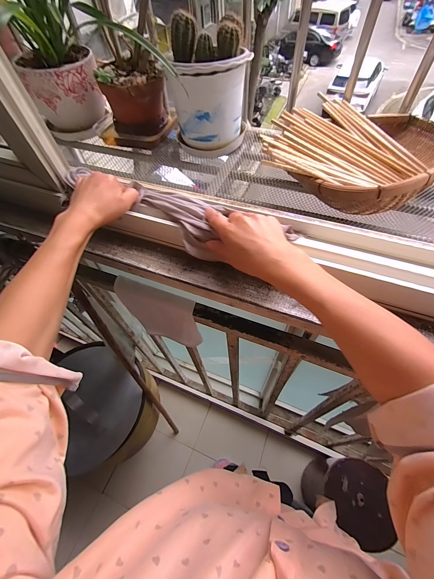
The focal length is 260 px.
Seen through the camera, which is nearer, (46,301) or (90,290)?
(46,301)

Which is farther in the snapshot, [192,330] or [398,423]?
[192,330]

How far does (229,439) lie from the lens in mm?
1221

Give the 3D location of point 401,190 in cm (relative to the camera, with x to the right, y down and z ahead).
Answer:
(27.2, -14.6, 37.7)

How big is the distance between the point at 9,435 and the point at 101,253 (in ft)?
0.93

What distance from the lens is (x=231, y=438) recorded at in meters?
1.22

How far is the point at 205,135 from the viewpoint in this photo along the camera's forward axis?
0.57 meters

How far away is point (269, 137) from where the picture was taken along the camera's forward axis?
48.6cm

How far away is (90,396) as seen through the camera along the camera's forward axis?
2.937ft

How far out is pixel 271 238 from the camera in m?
0.29

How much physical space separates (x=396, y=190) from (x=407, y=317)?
191mm

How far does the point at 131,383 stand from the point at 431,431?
2.905 feet

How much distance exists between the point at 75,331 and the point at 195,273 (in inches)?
45.89

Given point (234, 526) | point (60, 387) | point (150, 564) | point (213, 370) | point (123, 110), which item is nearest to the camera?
point (150, 564)

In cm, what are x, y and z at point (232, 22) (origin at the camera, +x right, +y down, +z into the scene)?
(2.9, -48.6, 46.5)

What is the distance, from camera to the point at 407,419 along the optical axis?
21.1 cm

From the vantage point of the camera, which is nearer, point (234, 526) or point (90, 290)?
point (234, 526)

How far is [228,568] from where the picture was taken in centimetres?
20.6

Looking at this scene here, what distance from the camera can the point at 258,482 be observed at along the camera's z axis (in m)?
0.36

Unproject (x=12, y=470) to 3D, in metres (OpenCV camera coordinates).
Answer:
(-0.146, 0.129, 0.183)

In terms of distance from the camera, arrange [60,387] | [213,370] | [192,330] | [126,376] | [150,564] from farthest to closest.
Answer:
[213,370] > [126,376] > [192,330] > [60,387] > [150,564]

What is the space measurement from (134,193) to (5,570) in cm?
39.2

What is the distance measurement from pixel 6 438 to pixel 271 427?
45.76 inches
